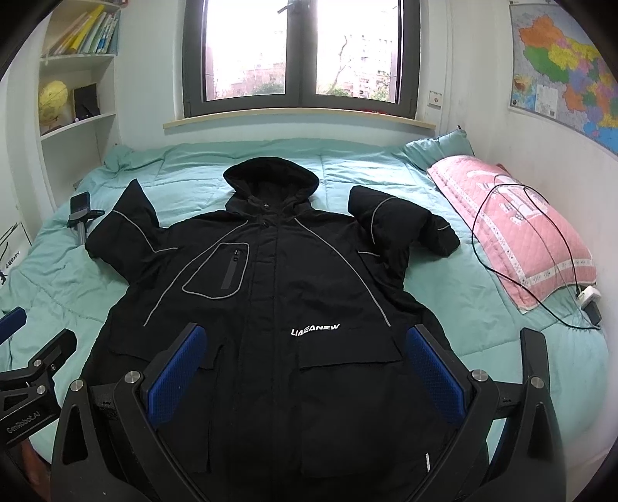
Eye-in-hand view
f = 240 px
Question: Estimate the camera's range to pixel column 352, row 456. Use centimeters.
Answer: 17.2 cm

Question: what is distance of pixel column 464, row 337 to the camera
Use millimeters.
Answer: 300 mm

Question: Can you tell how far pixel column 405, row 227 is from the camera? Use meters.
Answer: 0.352 m

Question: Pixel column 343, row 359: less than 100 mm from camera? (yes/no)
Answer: no

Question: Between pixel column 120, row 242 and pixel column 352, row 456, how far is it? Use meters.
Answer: 0.472 m

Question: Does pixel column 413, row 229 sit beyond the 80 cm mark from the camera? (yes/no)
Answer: no

